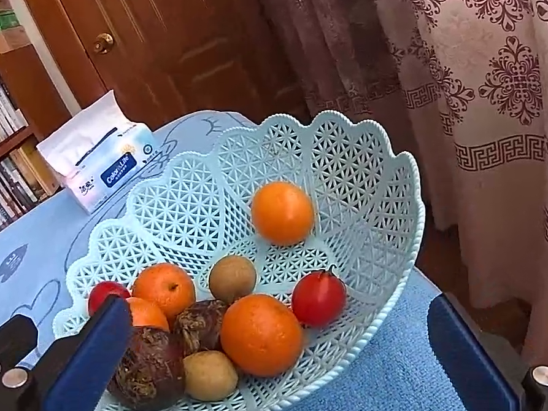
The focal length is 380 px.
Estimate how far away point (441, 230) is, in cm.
100.3
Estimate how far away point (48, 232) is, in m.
0.436
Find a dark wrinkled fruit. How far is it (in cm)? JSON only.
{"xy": [149, 379], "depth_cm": 13.7}
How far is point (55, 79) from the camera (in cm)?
119.0
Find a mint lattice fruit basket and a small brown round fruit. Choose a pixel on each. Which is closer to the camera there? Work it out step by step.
Mint lattice fruit basket: pixel (189, 215), depth ≈ 27.9 cm
Small brown round fruit: pixel (234, 274), depth ≈ 20.7 cm
Compare the depths: 20.7 < 27.9
Closer to the camera: small brown round fruit
